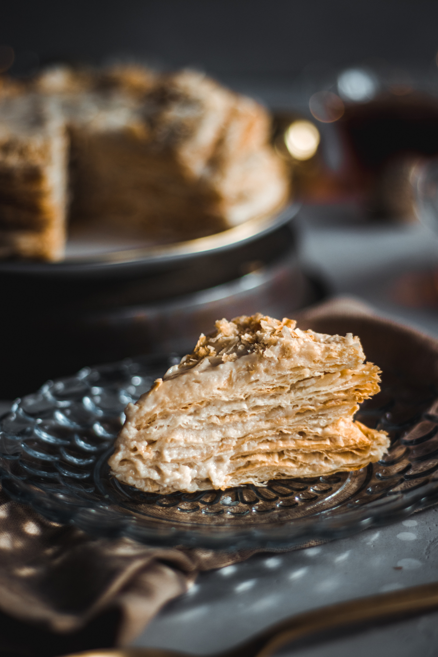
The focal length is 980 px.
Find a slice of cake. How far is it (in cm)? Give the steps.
Pixel: (252, 411)
Edge pixels: (116, 446), (378, 379)
Size in the image = sqrt((378 - 116)^2 + (446 - 379)^2) = 270 px
Real size ≈ 10.5 cm
Depth = focal length * real size / size in the image = 980 * 10.5 / 270 = 38.1 cm
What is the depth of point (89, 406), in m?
0.420
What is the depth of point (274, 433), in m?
0.386
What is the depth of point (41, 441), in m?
0.389
